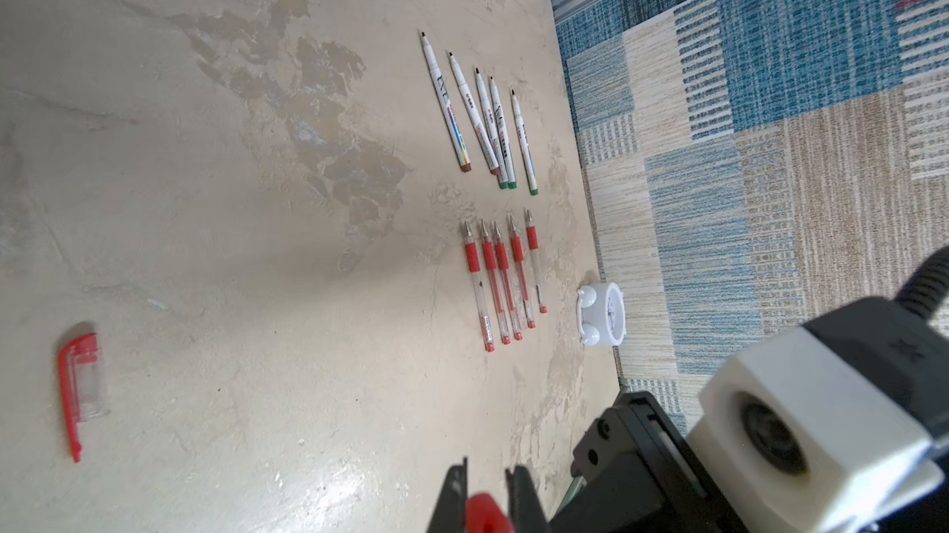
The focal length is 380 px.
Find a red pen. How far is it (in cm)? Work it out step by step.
Position in the image: (513, 231)
Edges: (511, 215), (530, 328)
Span in the image = √((530 - 511)² + (328 - 215)²) = 115 px
Actual span ≈ 13.9 cm
Distance = focal length · actual span / span in the image = 380 · 13.9 / 115 = 45.9 cm
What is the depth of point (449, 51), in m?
0.418
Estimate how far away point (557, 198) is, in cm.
59.2
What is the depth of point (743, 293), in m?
0.630
